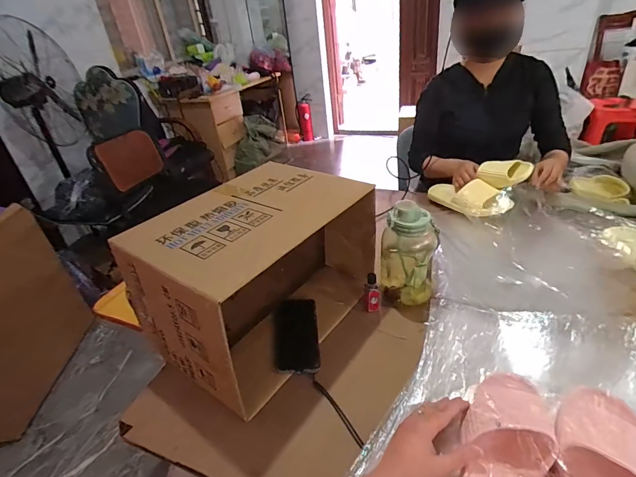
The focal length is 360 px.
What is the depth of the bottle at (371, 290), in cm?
74.1
